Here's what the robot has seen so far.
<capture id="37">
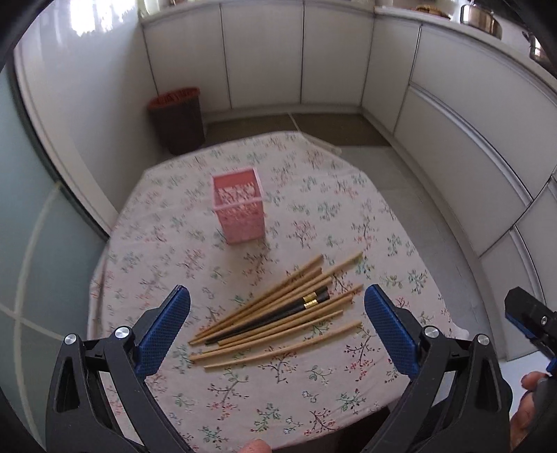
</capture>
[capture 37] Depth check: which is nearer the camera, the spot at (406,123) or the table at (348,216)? The table at (348,216)
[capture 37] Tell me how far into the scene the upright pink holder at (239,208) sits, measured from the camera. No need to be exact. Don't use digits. Thirty centimetres
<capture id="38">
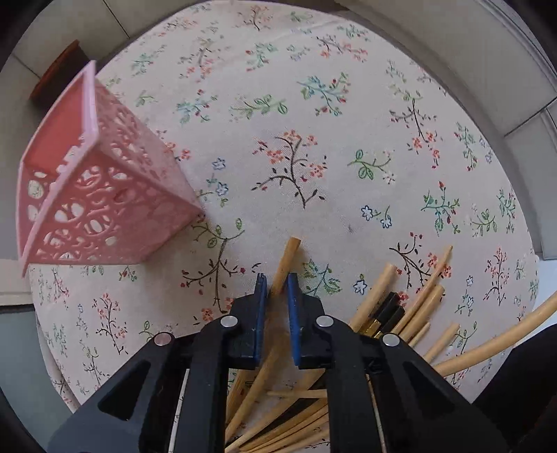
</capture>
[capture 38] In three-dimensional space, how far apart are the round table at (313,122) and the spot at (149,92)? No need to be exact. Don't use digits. Seventeen centimetres
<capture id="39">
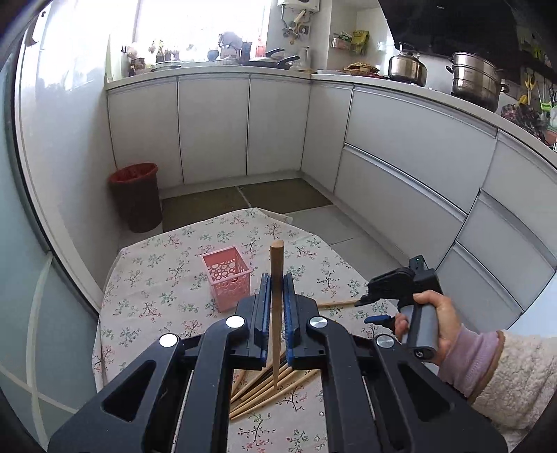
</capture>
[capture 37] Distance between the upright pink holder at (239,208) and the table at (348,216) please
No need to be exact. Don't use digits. Twenty-two centimetres
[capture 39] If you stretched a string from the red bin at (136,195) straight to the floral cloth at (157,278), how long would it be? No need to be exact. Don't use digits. Sixty centimetres
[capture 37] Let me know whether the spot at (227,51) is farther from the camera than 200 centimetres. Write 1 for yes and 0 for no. 0
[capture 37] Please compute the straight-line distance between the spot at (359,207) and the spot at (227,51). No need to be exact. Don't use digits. One hundred one centimetres
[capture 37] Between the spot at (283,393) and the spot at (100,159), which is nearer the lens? The spot at (283,393)
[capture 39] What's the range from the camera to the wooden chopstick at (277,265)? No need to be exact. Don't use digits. Twelve centimetres
